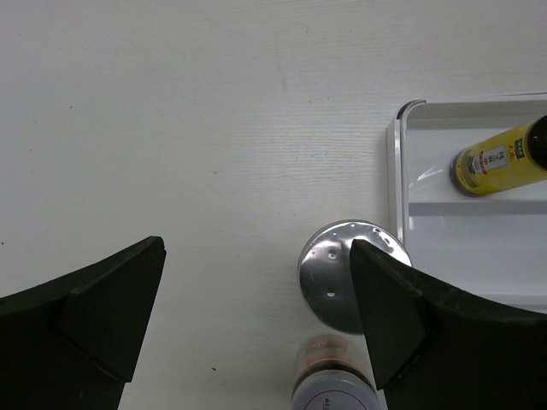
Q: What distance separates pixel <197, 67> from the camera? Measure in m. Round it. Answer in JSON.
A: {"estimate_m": 0.35}
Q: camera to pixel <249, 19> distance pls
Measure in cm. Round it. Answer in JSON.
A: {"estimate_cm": 35}
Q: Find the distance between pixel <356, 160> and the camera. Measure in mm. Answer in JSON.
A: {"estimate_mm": 319}
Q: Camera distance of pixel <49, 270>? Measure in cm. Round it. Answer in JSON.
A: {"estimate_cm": 35}
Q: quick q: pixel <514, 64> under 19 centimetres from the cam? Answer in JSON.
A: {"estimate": false}
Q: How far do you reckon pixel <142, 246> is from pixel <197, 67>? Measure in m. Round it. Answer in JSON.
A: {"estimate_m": 0.27}
